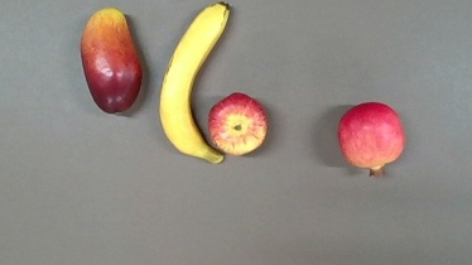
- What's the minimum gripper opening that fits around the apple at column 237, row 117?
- That'd be about 6.7 cm.
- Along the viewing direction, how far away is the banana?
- 57.0 cm, roughly.
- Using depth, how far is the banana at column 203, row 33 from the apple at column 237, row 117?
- Looks like 10.8 cm.
